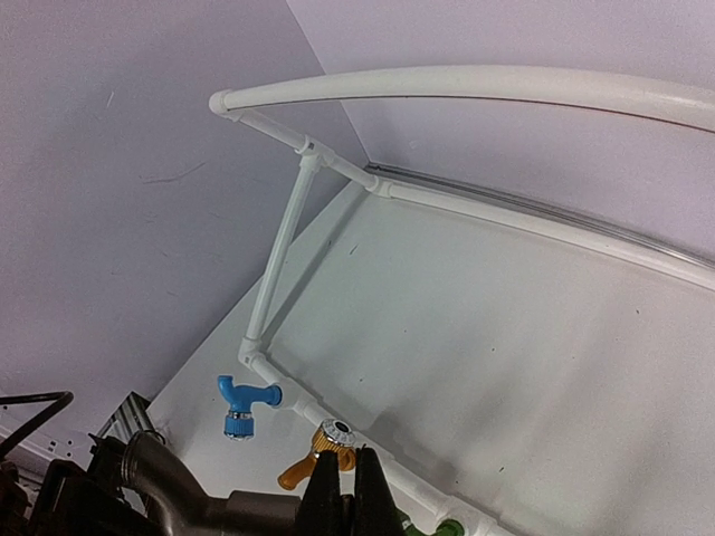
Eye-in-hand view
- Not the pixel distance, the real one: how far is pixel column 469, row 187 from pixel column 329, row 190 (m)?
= 0.315
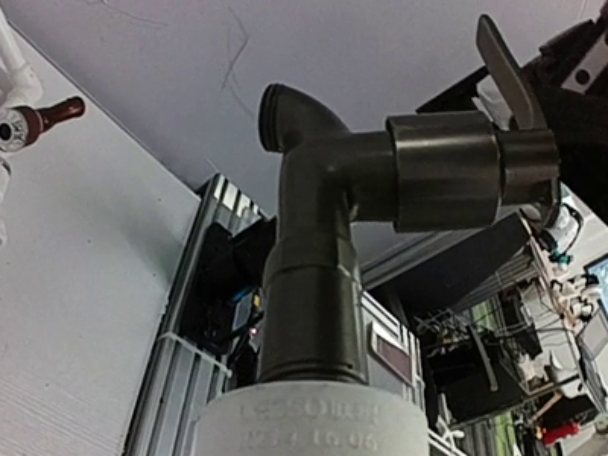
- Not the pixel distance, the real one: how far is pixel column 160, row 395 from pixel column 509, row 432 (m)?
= 3.917
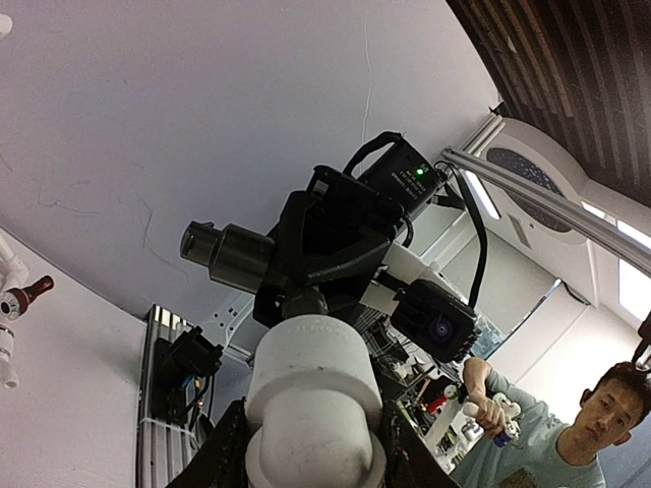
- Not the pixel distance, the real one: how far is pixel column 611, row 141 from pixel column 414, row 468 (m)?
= 2.517
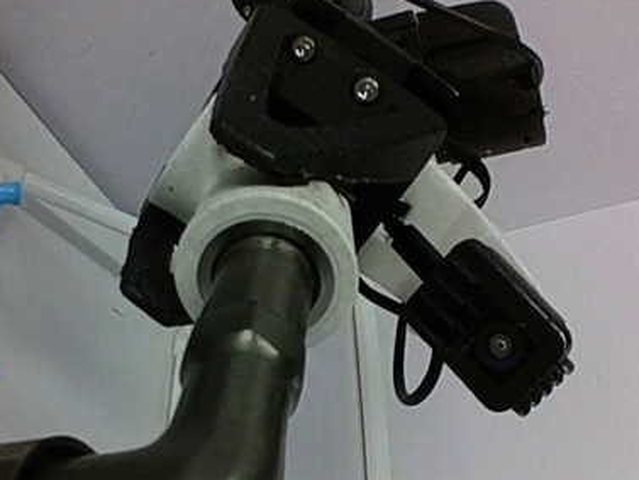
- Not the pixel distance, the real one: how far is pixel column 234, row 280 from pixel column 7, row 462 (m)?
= 0.051
